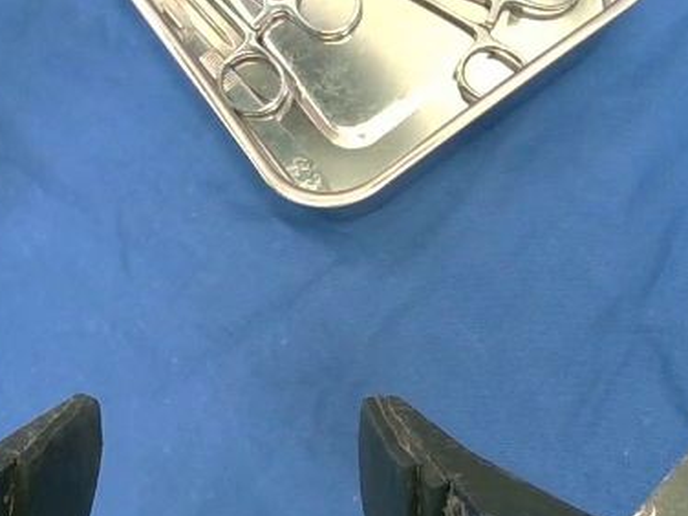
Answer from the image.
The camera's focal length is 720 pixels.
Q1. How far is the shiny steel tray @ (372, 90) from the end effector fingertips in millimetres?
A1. approximately 192 millimetres

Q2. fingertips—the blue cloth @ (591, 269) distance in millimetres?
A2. approximately 176 millimetres

